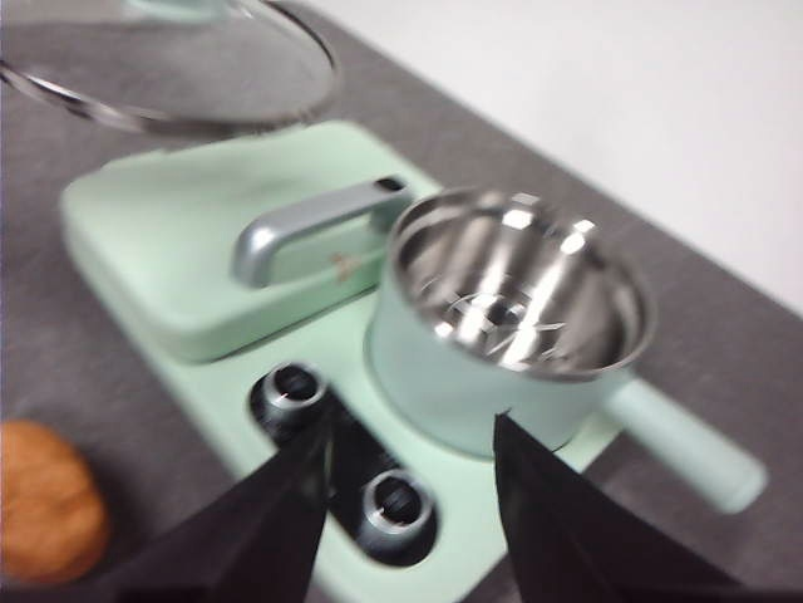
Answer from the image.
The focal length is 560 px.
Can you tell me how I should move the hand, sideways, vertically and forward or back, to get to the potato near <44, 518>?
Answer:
Left 17.6 centimeters, then down 12.3 centimeters, then forward 11.0 centimeters.
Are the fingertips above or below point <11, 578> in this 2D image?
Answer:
Above.
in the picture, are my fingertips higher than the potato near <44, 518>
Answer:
Yes.
